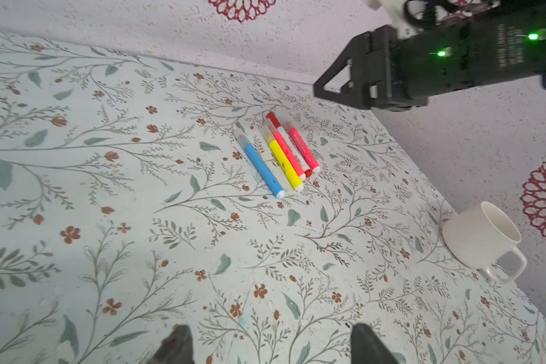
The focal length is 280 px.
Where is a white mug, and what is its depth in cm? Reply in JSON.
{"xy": [481, 237], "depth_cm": 48.5}
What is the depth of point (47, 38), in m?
0.43
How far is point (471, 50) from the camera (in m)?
0.23
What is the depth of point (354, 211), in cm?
48.1
